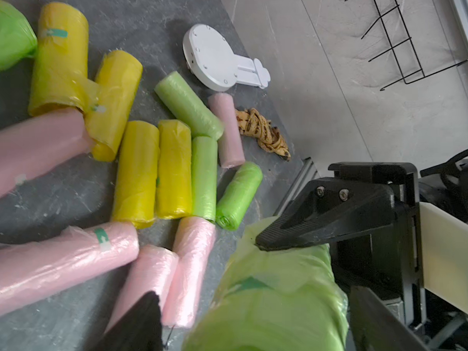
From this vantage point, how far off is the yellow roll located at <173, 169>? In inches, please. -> 14.5 inches.
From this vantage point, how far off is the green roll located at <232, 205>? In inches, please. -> 18.0 inches.
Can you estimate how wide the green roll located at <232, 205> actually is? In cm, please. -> 5.2 centimetres.
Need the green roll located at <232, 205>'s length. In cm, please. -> 13.8 centimetres.
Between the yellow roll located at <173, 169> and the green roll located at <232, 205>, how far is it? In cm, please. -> 13.1 centimetres.
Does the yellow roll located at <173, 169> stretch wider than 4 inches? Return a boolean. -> False
